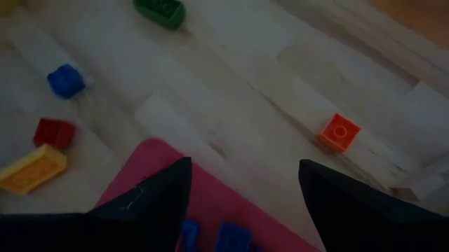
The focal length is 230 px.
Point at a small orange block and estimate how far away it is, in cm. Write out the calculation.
Position in the image: (338, 131)
Edges: (328, 148), (348, 120)
Apparent size = √((348 - 328)² + (148 - 120)²) = 34 px
True size ≈ 3.7 cm
Depth = focal length · true size / apparent size = 230 · 3.7 / 34 = 25.0 cm
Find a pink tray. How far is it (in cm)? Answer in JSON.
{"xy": [149, 157], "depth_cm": 21.3}
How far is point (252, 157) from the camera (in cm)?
27.1
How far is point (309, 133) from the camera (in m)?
0.271
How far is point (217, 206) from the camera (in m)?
0.262
